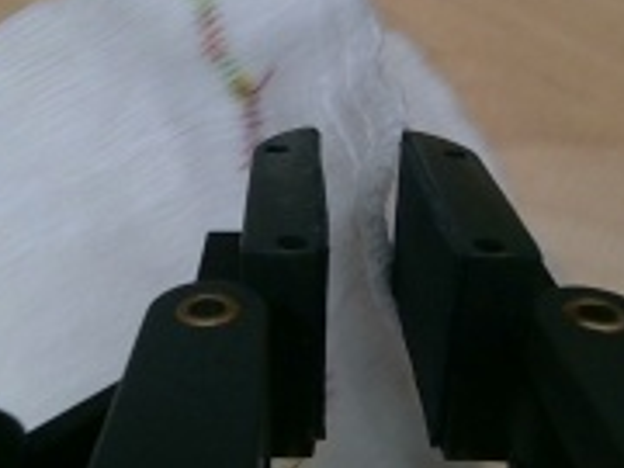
> the depth at the spot at column 209, row 327?
0.065 m
> depth from camera for the spot at column 379, row 112
0.108 m
> Estimate how far from the lens the spot at column 362, row 216 is.
0.102 m
> From the camera, how far is the spot at column 102, row 84?
0.127 m
> The spot at column 1, row 338 or the spot at column 64, row 26, which one's closer?
The spot at column 1, row 338
> How far is the spot at column 1, row 338 to the spot at column 379, row 112?
0.063 m
